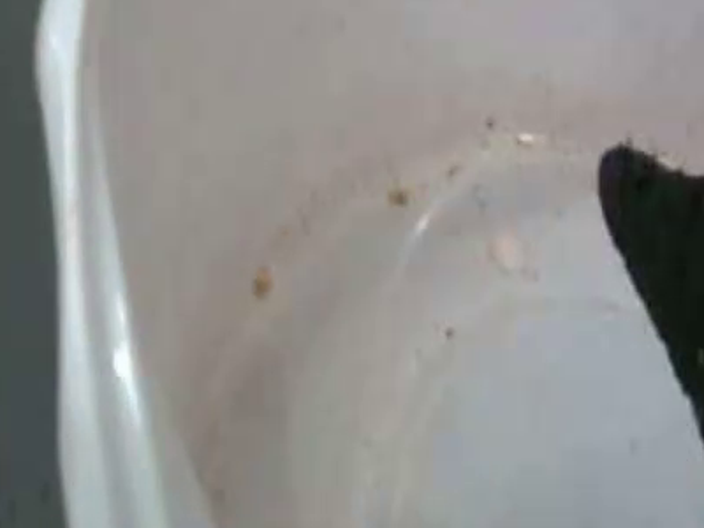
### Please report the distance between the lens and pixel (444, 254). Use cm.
It's about 21.5 centimeters away.

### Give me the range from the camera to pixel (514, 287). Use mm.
That's 218 millimeters.

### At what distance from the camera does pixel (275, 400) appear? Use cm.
The depth is 18.8 centimeters.

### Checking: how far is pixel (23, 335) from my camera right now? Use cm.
Close to 18.2 centimeters.

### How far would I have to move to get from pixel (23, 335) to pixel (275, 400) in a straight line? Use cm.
It comes to 5.7 centimeters.

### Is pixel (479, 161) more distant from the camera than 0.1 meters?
yes

